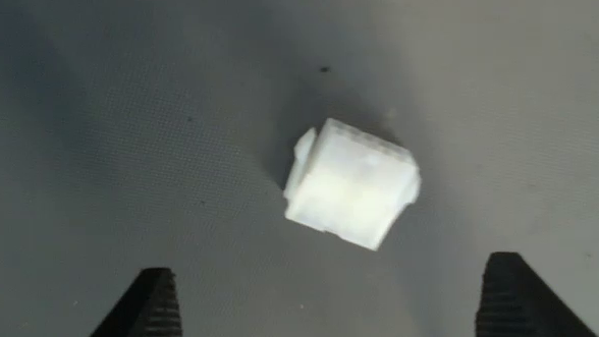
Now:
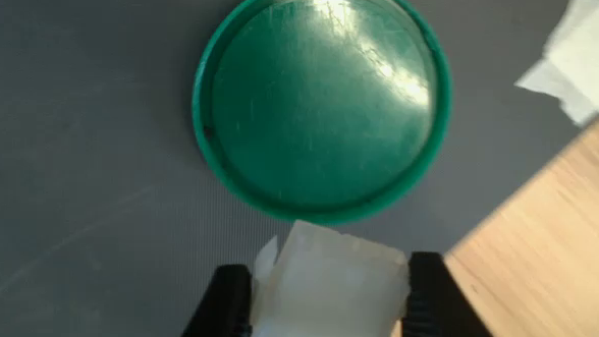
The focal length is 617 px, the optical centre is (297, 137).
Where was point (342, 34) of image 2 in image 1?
out of view
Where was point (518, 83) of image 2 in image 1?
out of view
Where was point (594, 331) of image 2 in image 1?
out of view
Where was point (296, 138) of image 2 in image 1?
out of view
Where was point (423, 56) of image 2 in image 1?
out of view
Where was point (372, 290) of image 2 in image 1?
moved
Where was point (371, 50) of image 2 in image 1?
out of view
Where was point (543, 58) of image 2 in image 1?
out of view
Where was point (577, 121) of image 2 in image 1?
out of view
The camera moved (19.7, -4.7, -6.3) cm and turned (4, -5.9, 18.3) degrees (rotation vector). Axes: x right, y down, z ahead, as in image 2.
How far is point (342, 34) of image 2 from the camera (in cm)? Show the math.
In image 1: out of view, so can't triangulate
Depth by eye ≈ 20.4 cm
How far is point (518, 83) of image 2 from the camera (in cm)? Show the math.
In image 1: out of view, so can't triangulate
Depth by eye ≈ 21.9 cm
